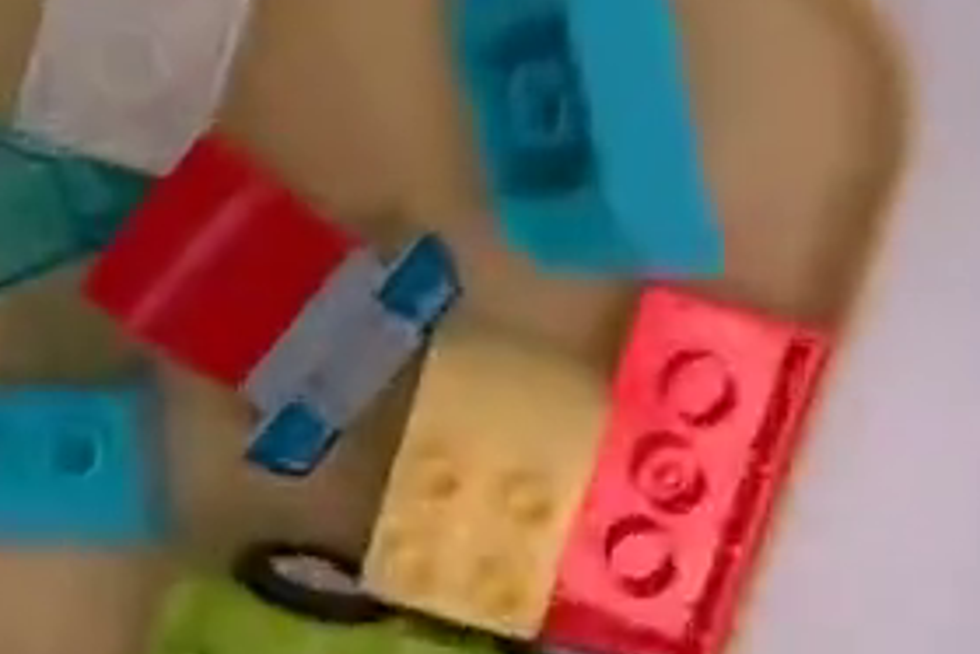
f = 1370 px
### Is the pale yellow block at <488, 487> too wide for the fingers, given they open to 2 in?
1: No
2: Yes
1

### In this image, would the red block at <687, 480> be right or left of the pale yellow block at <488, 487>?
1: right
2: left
1

